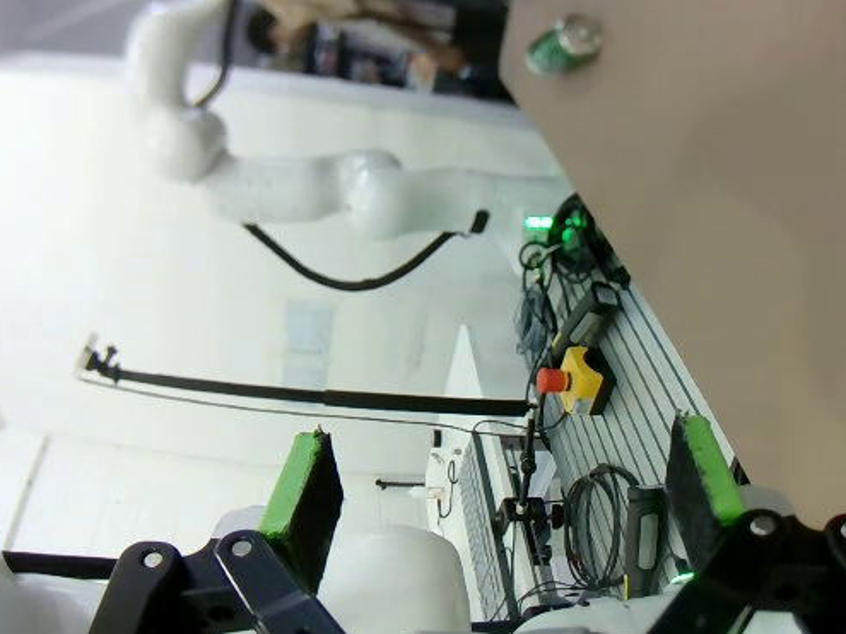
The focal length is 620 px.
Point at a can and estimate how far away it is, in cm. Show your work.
Pixel: (569, 43)
Edges: (554, 26), (575, 68)
Span in the image = sqrt((575 - 554)**2 + (68 - 26)**2) = 47 px
Real span ~ 5.5 cm
Distance = focal length * real span / span in the image = 620 * 5.5 / 47 = 72.6 cm
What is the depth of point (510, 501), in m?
0.935
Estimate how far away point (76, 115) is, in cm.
162.2
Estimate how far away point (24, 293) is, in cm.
187.0
